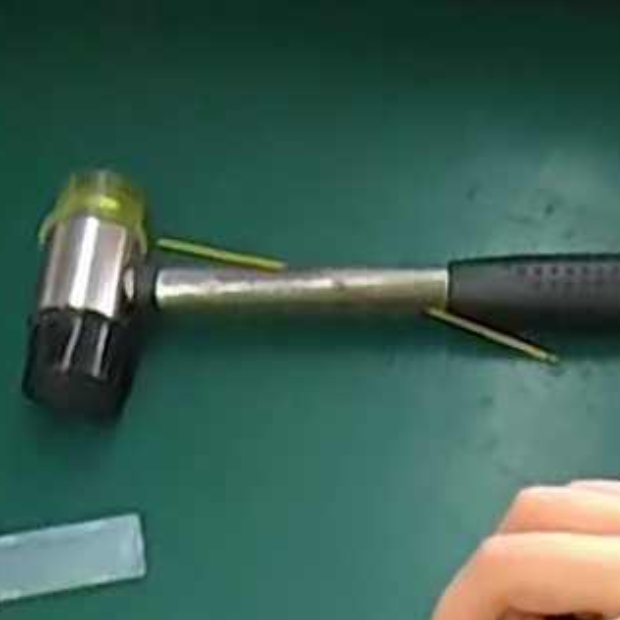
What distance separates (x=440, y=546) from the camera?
38.0 centimetres

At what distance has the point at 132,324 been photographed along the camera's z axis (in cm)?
40.7

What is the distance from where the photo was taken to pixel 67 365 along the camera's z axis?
388 mm

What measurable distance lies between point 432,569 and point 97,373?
107 millimetres

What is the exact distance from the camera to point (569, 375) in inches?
15.68

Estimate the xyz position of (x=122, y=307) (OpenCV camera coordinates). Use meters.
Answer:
(-0.054, -0.001, 0.404)

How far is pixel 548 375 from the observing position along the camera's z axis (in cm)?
39.9

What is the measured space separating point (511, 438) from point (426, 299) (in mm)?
47

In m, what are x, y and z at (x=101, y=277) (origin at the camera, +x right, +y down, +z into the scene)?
(-0.060, -0.009, 0.404)

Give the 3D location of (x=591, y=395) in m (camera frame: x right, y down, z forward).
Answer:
(0.080, 0.024, 0.393)

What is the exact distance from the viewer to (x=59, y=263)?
0.405 m

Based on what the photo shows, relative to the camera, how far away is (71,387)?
0.392 meters

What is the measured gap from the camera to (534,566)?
32.6cm

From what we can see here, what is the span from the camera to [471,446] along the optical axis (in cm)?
39.3
